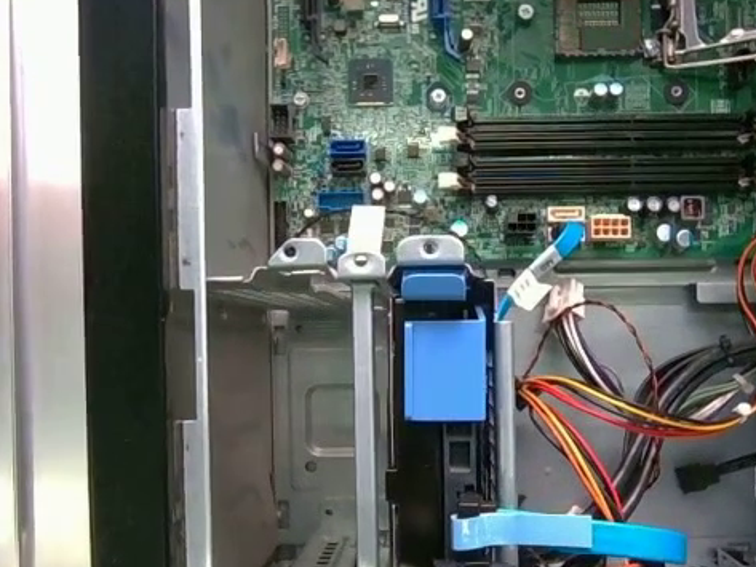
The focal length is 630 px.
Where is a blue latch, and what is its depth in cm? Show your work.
Position in the image: (507, 527)
Edge pixels: (452, 528), (687, 542)
Apparent size = sqrt((687 - 452)^2 + (542 - 528)^2) = 235 px
True size ≈ 6.2 cm
Depth = focal length * true size / apparent size = 630 * 6.2 / 235 = 16.6 cm
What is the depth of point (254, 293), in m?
0.213
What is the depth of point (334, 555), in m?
0.283
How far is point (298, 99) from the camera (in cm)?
30.3
